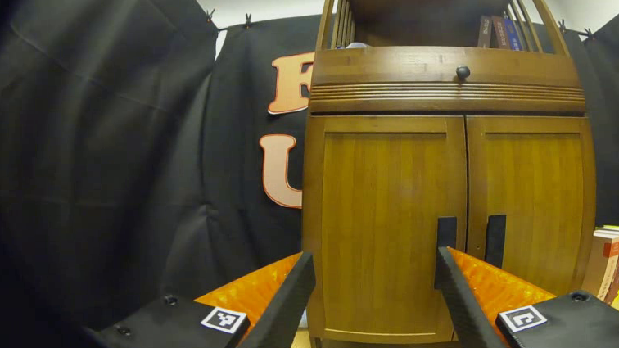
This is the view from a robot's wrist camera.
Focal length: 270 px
Operator: Looking at this photo, what's the depth of the spot at pixel x=422, y=5? Round it.
Robot: 0.64 m
Operator: Given the spot at pixel x=335, y=45 and the spot at pixel x=445, y=33, return the one closer to the camera.
Robot: The spot at pixel x=335, y=45
Operator: Order the spot at pixel x=427, y=134 and the spot at pixel x=241, y=128 by distance to the camera: which is closest?
Robot: The spot at pixel x=427, y=134
